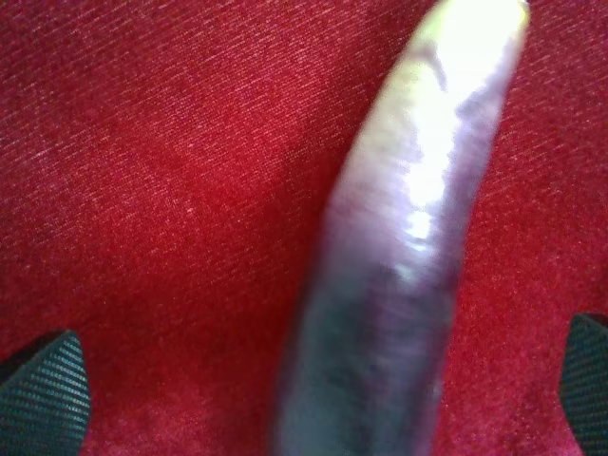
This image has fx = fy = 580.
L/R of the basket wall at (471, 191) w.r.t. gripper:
Basket wall not found.
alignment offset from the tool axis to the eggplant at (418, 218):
Right: 0.027 m, up: 0.014 m.
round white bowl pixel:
Not visible.
